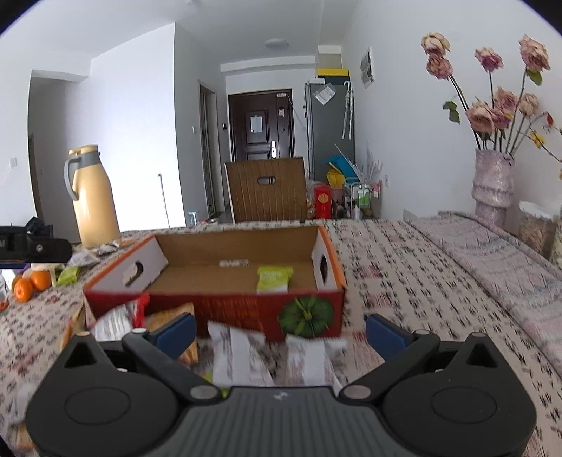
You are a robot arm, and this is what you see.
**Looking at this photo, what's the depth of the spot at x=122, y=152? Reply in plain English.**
From the lens, the spot at x=122, y=152 is about 99.5 inches away.

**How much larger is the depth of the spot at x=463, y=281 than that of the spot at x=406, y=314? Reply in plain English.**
The distance from the camera to the spot at x=463, y=281 exceeds that to the spot at x=406, y=314 by 2.2 inches.

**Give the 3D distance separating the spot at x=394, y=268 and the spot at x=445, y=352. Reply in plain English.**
distance from the spot at x=394, y=268 to the spot at x=445, y=352 is roughly 15.5 inches

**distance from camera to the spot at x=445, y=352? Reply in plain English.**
As far as I can tell, the spot at x=445, y=352 is 2.8 inches from the camera.

